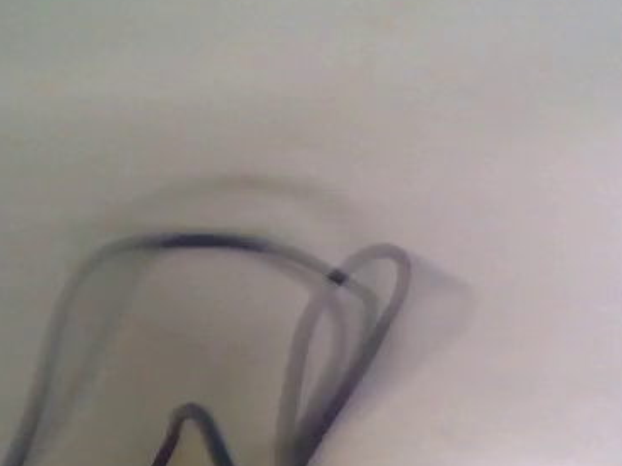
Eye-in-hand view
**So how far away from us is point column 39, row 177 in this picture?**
about 90 millimeters

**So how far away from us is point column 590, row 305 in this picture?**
about 107 millimeters

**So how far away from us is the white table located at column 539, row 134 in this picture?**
about 105 millimeters

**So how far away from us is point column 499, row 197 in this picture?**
about 104 millimeters

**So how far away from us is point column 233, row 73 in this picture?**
about 96 millimeters

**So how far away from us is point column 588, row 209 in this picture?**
about 107 millimeters

